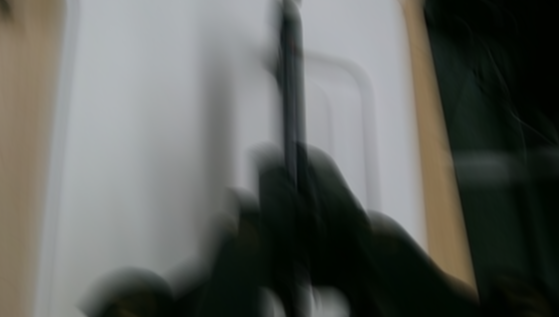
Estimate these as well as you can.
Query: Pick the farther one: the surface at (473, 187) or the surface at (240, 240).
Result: The surface at (473, 187).
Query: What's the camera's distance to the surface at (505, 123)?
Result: Approximately 1.6 meters.
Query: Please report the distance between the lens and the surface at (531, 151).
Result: Approximately 1.7 meters.
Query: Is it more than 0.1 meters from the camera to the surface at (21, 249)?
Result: Yes.
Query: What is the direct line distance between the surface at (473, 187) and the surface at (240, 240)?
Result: Approximately 1.6 meters.
